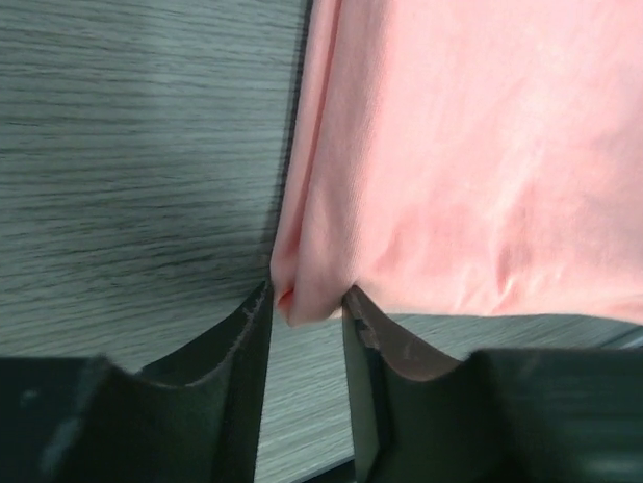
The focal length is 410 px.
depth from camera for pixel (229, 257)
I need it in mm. Around 141 millimetres.
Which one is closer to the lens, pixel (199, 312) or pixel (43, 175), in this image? Pixel (43, 175).
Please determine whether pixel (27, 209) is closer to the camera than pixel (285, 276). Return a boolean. True
